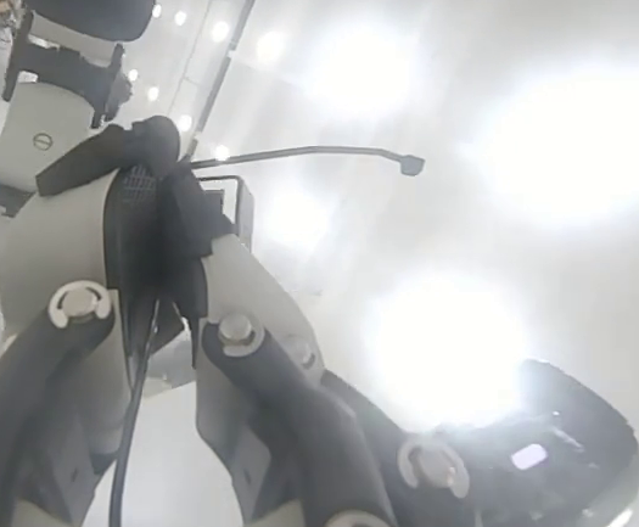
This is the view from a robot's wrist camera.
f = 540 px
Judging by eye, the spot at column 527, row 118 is 469.7 cm from the camera.
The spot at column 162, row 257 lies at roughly 12.3 cm from the camera.
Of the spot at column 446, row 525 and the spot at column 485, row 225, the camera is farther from the spot at column 485, row 225.
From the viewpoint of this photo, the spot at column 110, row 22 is 19.6 cm away.
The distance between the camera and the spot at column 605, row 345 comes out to 461.7 cm.
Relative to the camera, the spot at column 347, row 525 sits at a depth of 7.1 cm.
